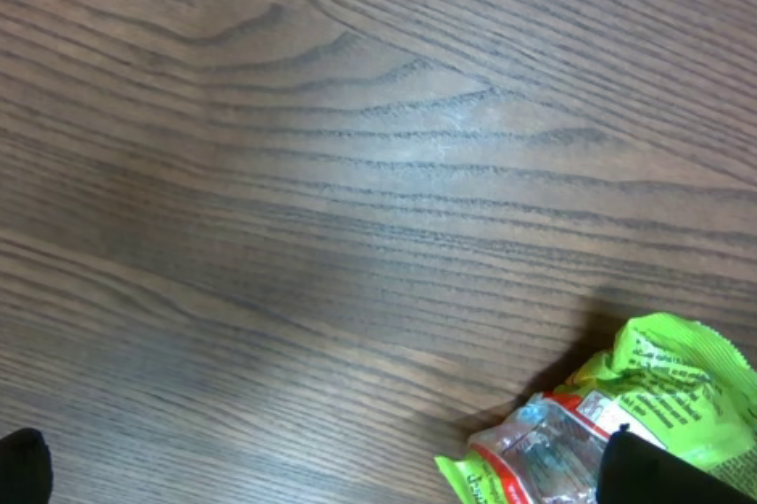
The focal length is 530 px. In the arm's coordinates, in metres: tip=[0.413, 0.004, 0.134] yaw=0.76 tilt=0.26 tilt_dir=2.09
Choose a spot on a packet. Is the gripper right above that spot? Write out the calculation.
Packet: at (675, 387)
Where the gripper would land: (296, 288)
Gap right in the image ~ 0.154 m
Gap up in the image ~ -0.034 m
Image right, in the arm's axes = (cos(yaw), sin(yaw)) = (cos(0.76), sin(0.76)) = (0.725, 0.689)
Image up, in the arm's axes = (-sin(yaw), cos(yaw)) = (-0.689, 0.725)
Move = gap right * image right + gap up * image up = 0.154 * (0.725, 0.689) + (-0.034) * (-0.689, 0.725) = (0.135, 0.081) m
New position = tip + move = (0.413, 0.004) + (0.135, 0.081) = (0.548, 0.085) m
Length of the move = sqrt(0.135**2 + 0.081**2) = 0.157 m
Lined up (within 0.02 m)? 0.157 >= 0.02, so no
